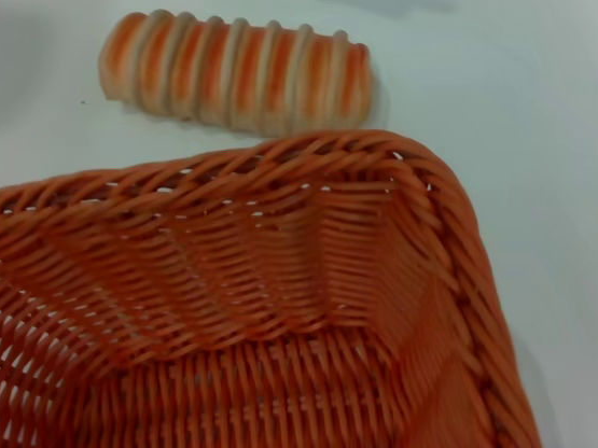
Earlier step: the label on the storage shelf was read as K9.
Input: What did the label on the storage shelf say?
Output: The label on the storage shelf said K9.
Input: Please tell me how long the long bread seen at column 236, row 70 is. Measure in cm.
Output: about 13.6 cm
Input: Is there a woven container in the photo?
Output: Yes, there is.
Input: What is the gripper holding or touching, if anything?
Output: Nothing that can be seen.
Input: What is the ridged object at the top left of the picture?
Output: It looks like a bread roll.
Input: How broad is the long bread seen at column 236, row 70? Measure in cm.
Output: about 5.6 cm
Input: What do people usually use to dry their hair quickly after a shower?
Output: A hair dryer.
